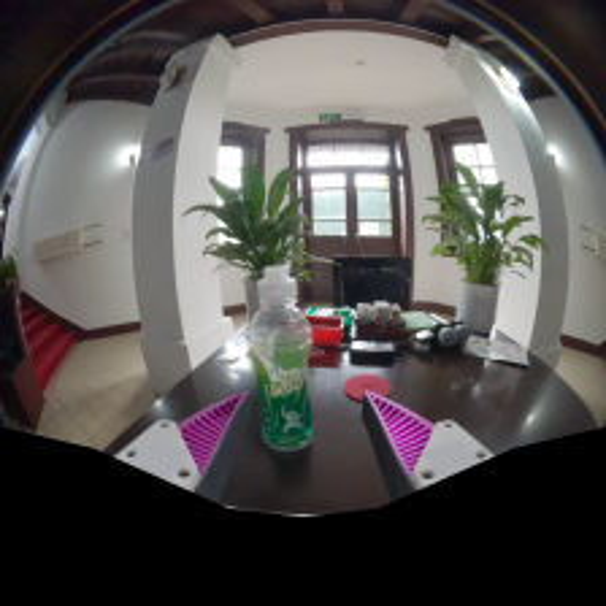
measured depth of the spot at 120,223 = 222.9 centimeters
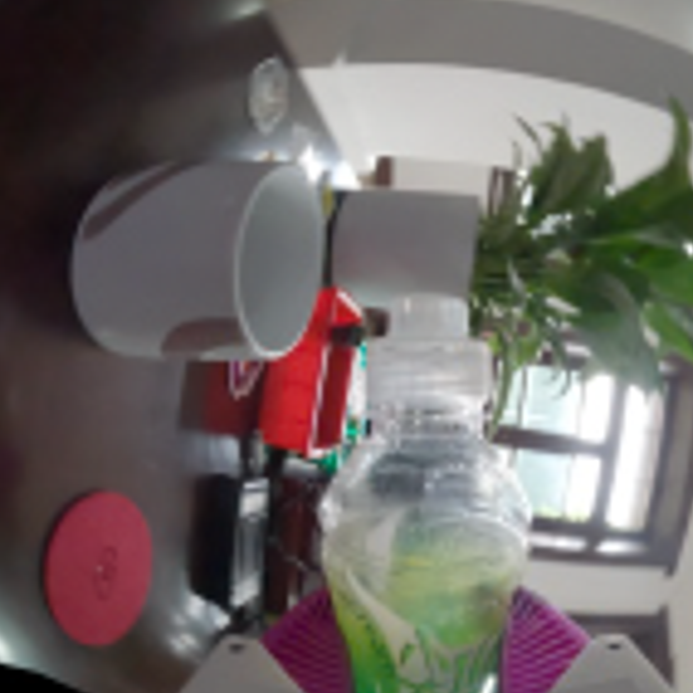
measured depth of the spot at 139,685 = 17.4 centimeters
